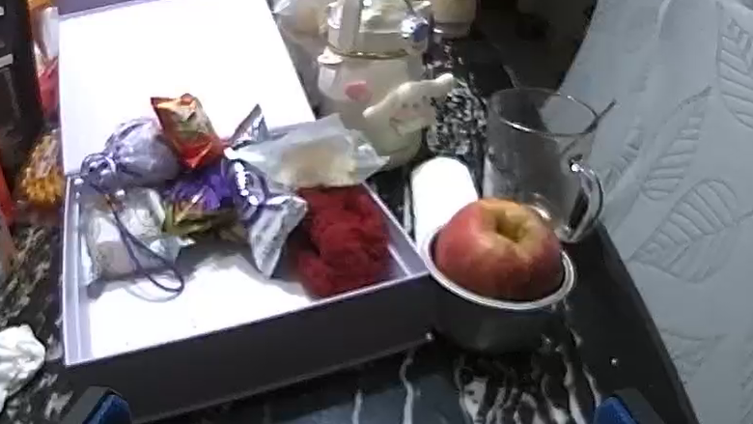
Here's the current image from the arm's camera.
1. For someone behind the camera facing the same way, is the steel bowl at (495, 321) on their left-hand side?
No
2. In a camera frame with z pointing forward, is the z-offset from the white kettle to the apple negative or positive?
Negative
3. A person stands across from the camera looking straight at it. To that person, is the white kettle on the left or right side of the apple?
Right
4. Which way, left or right in the camera's view, would the white kettle move if kicked on the side turned toward the apple?
Left
5. Towing the apple and the white kettle away from the lens together, is the apple the trailing one?
Yes
